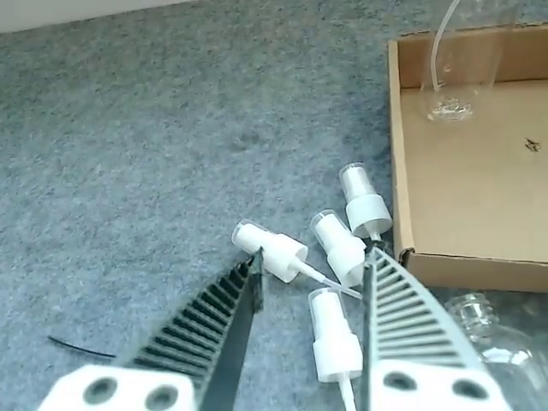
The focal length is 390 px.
Depth to the spot at (122,383), please. (Unit: mm) Just the number.
75
How much depth separates the spray tops near (338,248) from the spot at (262,201) in mm? Just the number.
53
From the camera, how far is the spot at (492,271) in mm? Just the number.
174
Find the depth of the spot at (211,187). (Unit: mm) Just the number.
267
What's the camera's distance to the spot at (76,354) in mm? Just the number.
222
